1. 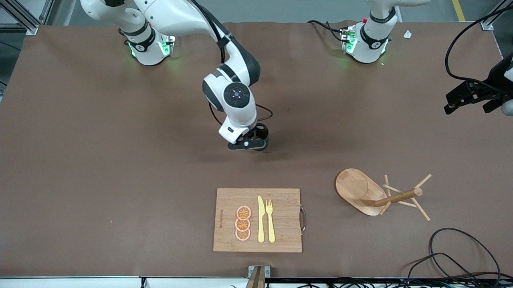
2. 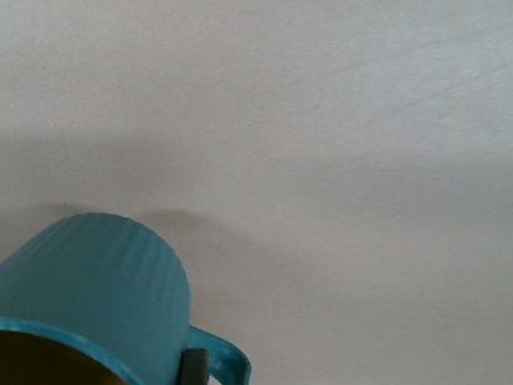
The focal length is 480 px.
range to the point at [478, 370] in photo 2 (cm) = 27.0
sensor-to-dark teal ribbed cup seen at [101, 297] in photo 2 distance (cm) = 12.6
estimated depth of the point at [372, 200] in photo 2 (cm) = 25.1
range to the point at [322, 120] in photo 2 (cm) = 24.2
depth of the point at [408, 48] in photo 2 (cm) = 24.0
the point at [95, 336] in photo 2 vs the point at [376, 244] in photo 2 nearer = point at [95, 336] in photo 2
